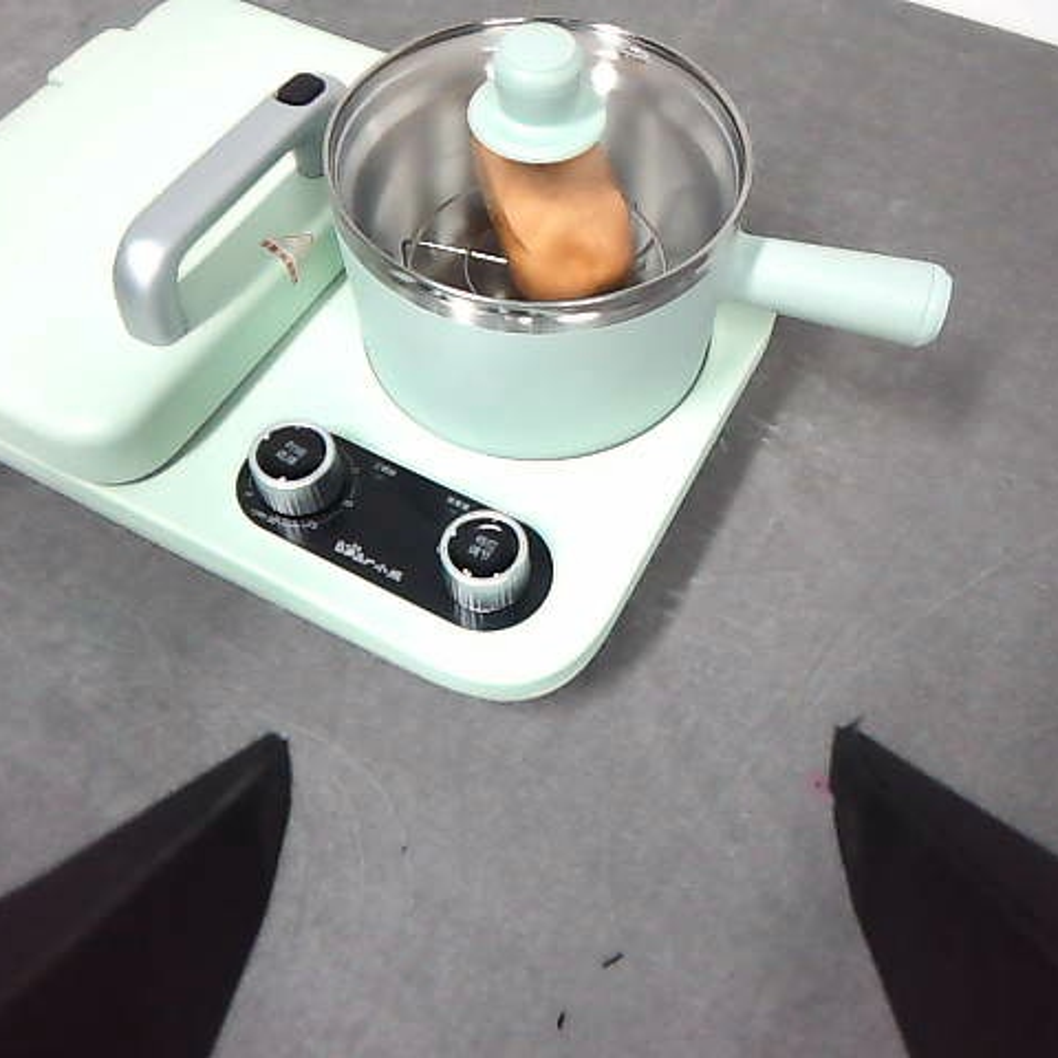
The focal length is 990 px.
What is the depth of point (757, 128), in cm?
59.7
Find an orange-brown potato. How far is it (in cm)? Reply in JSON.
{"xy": [563, 210], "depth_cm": 36.4}
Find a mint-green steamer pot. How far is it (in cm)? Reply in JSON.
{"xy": [527, 380], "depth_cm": 36.1}
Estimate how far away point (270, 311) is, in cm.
41.6
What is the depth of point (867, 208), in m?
0.564
